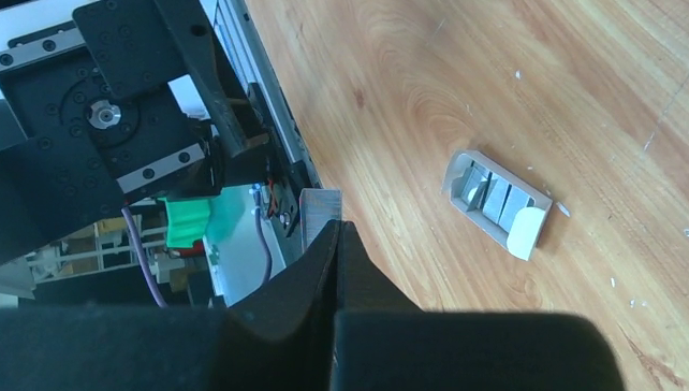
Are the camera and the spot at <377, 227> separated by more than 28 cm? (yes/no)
Yes.
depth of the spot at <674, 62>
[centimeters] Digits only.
16.4
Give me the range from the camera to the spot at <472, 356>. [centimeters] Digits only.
3.2
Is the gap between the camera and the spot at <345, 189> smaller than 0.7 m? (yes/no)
Yes.
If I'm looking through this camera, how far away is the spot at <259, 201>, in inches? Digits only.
24.9
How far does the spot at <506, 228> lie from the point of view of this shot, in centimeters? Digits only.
24.1
